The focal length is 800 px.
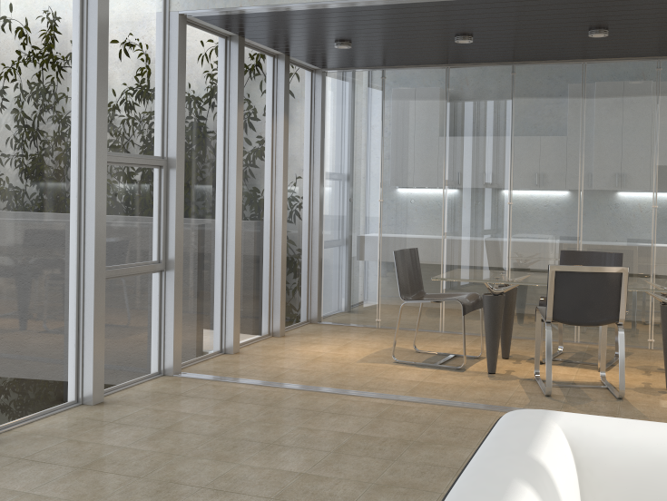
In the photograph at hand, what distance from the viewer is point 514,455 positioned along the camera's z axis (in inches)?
81.5

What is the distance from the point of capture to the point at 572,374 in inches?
248

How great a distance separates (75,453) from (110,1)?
2912mm

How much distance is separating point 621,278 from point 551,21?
1967 millimetres

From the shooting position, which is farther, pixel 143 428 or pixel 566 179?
pixel 566 179

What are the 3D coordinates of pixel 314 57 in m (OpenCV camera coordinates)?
(-0.18, -1.86, 7.71)

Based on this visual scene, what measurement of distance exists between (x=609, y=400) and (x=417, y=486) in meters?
2.22

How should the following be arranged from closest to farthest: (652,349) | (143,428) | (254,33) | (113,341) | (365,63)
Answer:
(143,428)
(113,341)
(254,33)
(652,349)
(365,63)

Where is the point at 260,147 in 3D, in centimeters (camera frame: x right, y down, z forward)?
(-67, -96, 747)

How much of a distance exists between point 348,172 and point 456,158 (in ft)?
3.77

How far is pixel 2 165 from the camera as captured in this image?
15.0 feet

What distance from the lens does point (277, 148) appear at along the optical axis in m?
7.68

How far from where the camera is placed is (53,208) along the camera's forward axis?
4.97 m

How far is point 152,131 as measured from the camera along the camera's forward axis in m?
5.87

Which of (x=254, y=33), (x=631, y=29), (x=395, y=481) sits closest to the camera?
(x=395, y=481)

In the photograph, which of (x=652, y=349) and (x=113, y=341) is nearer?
(x=113, y=341)

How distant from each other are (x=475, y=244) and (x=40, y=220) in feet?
14.5

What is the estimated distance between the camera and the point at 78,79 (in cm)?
511

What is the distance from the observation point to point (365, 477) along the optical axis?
396 centimetres

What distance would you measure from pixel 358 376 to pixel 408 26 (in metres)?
2.73

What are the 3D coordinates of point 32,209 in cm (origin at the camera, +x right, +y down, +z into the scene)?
(-177, -25, 480)

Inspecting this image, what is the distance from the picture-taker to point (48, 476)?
3947 mm

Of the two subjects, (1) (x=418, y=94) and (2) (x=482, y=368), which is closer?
(2) (x=482, y=368)
